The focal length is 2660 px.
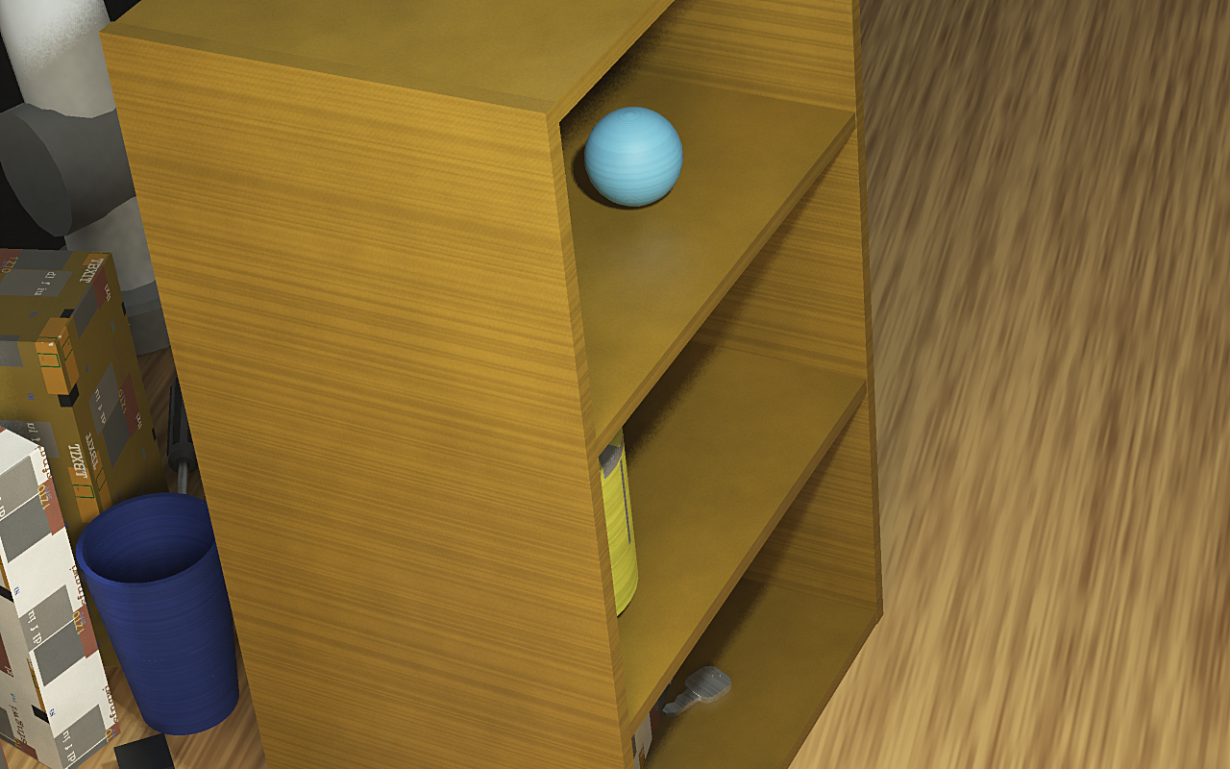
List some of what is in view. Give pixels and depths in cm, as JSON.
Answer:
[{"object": "ball", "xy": [633, 156], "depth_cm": 105.1}, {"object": "key", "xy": [700, 690], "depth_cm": 124.8}]

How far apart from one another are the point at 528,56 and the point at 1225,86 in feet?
2.864

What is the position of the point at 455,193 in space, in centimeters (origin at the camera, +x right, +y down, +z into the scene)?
(-5.4, -6.5, 90.5)

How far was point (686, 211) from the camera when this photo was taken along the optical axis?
107.1 centimetres

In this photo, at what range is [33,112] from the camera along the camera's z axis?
1.460m

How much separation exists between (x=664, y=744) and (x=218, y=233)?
1.235 feet

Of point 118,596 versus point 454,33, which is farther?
point 118,596

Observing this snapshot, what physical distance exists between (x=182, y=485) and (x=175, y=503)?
15.5 cm

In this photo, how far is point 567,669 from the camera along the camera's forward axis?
1.022m

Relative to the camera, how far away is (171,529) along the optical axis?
4.150 ft

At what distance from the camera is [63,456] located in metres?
1.236

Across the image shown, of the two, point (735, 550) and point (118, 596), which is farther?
point (118, 596)

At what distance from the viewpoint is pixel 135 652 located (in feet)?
4.052

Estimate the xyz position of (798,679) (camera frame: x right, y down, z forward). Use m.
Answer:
(0.086, 0.139, 1.253)

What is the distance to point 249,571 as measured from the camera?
3.538 ft

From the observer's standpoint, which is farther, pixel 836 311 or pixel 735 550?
pixel 836 311

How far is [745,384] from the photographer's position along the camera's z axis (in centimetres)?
120.9

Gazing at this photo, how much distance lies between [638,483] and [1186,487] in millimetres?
342
